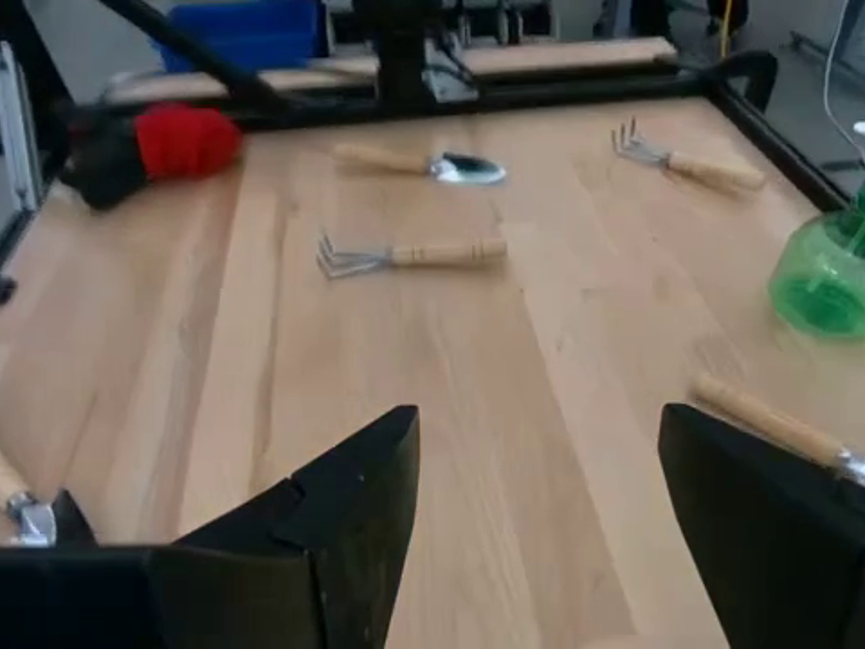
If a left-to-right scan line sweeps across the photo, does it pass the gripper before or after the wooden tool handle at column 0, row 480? after
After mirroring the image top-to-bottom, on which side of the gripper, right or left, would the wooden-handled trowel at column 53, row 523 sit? left
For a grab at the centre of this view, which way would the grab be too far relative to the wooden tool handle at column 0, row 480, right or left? right
